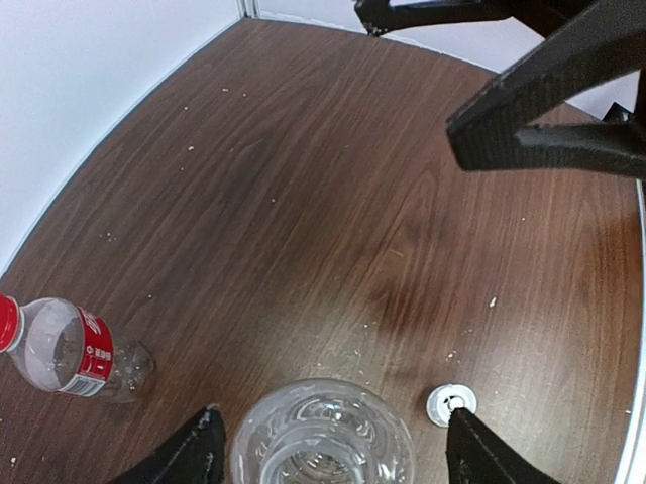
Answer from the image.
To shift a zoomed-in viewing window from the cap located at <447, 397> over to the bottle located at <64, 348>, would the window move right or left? left
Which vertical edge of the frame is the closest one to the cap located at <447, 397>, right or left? right
